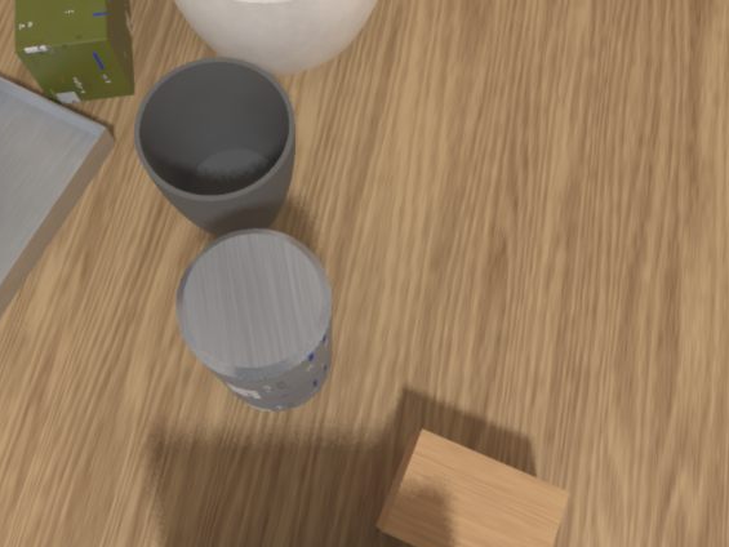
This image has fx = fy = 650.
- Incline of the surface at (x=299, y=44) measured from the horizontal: 82°
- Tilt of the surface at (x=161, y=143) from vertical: 6°
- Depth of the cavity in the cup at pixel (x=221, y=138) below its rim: 75 mm
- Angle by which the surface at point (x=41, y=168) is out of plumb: 90°
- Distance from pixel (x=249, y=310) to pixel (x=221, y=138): 181 mm
